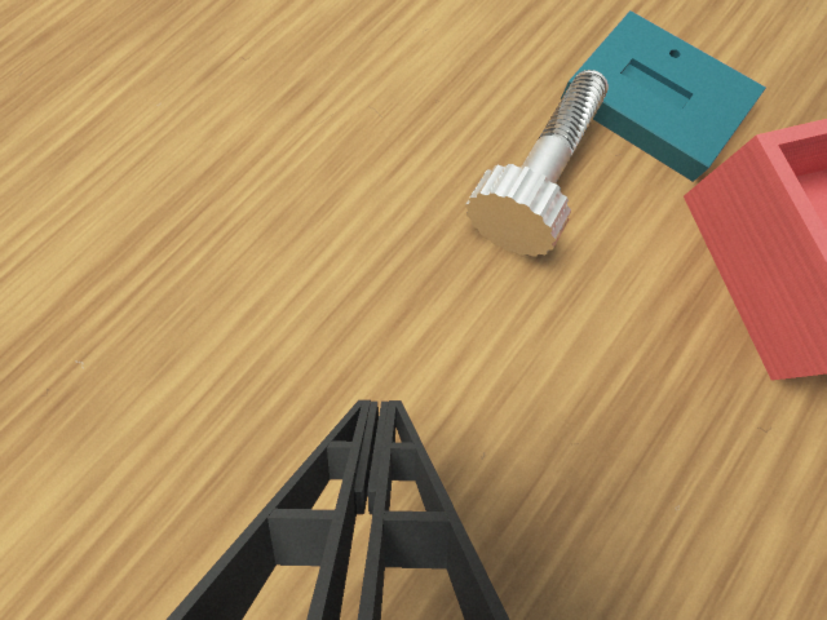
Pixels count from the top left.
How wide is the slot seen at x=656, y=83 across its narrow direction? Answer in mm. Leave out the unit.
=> 11
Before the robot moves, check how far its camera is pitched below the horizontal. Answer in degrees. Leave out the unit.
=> 75
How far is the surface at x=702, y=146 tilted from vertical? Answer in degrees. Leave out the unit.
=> 90
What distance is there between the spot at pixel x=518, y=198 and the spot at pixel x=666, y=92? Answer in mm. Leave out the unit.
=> 112
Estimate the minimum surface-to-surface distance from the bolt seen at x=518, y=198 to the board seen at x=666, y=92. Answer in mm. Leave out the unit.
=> 4
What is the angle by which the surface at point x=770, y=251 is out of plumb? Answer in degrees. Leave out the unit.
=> 0
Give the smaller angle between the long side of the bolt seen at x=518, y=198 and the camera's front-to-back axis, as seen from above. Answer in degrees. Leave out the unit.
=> 30
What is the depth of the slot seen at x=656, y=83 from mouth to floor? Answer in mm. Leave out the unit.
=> 3
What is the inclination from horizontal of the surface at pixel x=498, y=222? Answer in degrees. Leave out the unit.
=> 90
